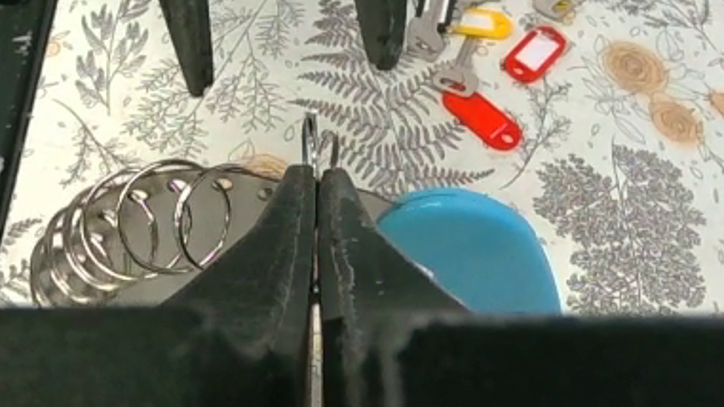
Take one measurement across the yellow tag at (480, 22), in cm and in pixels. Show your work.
Physical size ≈ 3.3 cm
Edge pixels: (459, 19), (512, 27)
Size in pixels = √((512 - 459)² + (27 - 19)²) = 54 px
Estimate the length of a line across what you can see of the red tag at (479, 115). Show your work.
Physical size ≈ 4.5 cm
Edge pixels: (451, 93), (518, 146)
Size in pixels = √((518 - 451)² + (146 - 93)²) = 85 px
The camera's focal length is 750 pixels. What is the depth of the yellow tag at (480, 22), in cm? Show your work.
Distance = focal length · physical size / size in pixels = 750 · 3.3 / 54 = 45.8 cm
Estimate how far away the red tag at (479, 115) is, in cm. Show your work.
Distance = focal length · physical size / size in pixels = 750 · 4.5 / 85 = 39.7 cm
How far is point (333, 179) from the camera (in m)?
0.135
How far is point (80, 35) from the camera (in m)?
0.401
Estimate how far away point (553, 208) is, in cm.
37.2
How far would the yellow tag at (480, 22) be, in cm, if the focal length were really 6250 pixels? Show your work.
Distance = focal length · physical size / size in pixels = 6250 · 3.3 / 54 = 381.9 cm
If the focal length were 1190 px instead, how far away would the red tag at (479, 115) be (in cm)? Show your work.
Distance = focal length · physical size / size in pixels = 1190 · 4.5 / 85 = 63.0 cm
